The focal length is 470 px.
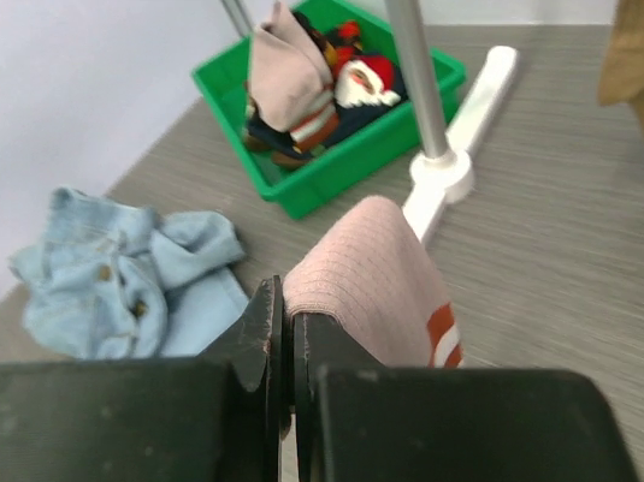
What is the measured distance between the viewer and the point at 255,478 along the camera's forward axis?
0.198 feet

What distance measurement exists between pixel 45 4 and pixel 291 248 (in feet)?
1.691

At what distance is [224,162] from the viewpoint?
0.643m

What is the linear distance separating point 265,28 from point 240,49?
19.9cm

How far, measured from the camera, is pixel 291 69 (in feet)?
1.679

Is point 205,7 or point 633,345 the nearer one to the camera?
point 633,345

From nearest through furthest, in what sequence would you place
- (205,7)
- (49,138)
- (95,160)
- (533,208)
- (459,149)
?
(533,208), (459,149), (49,138), (95,160), (205,7)

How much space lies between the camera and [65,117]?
702 millimetres

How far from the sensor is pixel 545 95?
0.498m

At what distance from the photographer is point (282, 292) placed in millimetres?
129

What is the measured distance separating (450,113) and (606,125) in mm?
145

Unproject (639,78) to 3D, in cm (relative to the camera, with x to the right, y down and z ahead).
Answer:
(19.3, -9.9, 29.1)

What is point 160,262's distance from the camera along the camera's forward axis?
49.4 cm

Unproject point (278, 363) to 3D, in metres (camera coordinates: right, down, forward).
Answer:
(-0.008, 0.022, 0.085)

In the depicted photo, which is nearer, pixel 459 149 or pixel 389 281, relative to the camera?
pixel 389 281

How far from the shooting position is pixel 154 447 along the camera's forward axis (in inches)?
1.20

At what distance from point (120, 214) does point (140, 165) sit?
0.510 ft

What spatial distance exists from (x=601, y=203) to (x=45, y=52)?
0.725 m

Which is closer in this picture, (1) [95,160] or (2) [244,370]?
(2) [244,370]

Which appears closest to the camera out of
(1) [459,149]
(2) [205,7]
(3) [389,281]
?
(3) [389,281]

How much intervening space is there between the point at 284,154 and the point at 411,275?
1.359 ft

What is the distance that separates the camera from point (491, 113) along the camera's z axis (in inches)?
19.46

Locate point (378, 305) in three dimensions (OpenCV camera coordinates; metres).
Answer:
(0.016, 0.019, 0.139)
